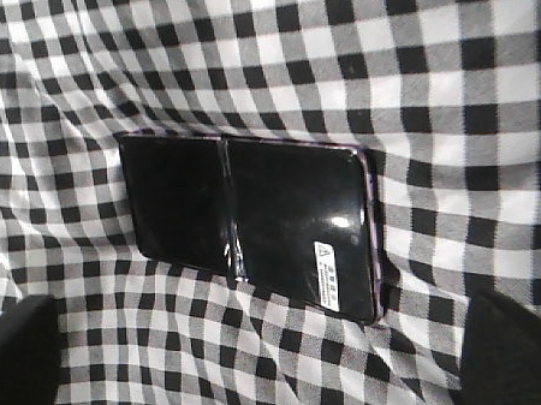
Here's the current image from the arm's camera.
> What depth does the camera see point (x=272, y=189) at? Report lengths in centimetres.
26.1 centimetres
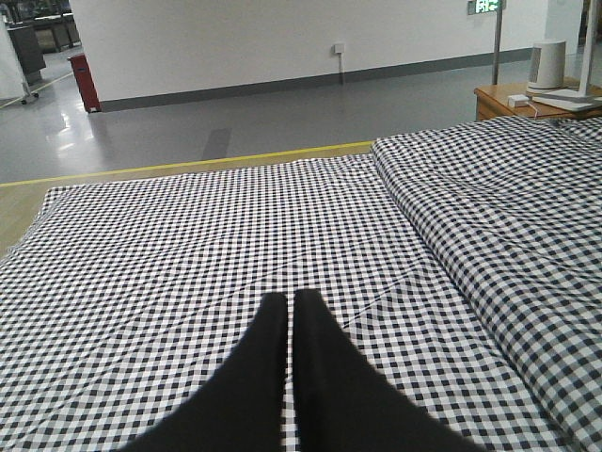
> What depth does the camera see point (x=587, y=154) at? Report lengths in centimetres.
105.2 centimetres
